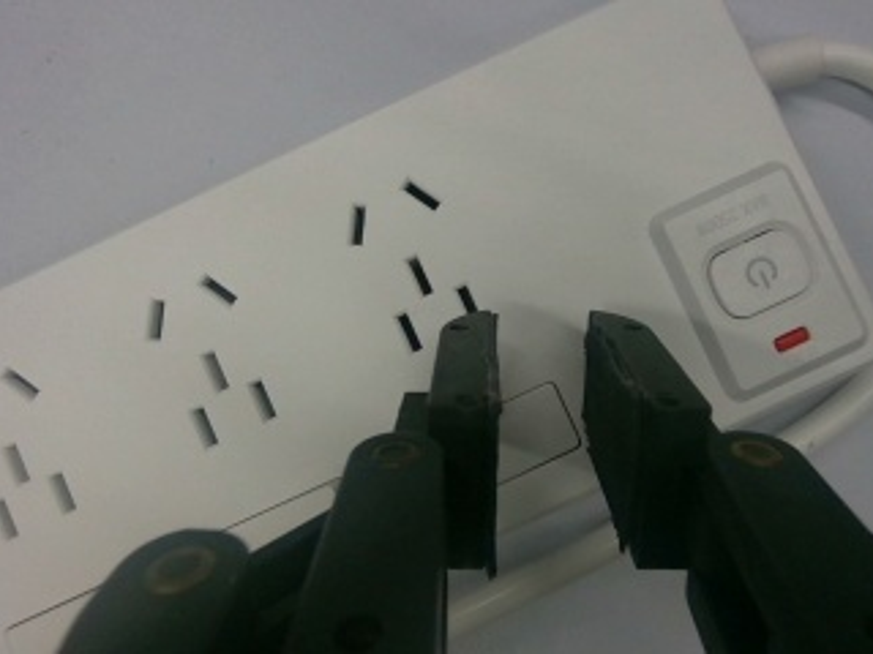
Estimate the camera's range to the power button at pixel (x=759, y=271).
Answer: Depth: 10.9 cm.
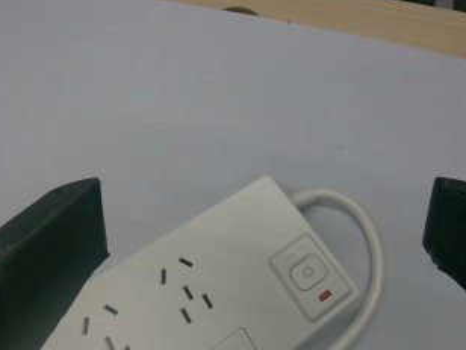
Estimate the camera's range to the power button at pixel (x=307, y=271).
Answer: Depth: 17.2 cm.
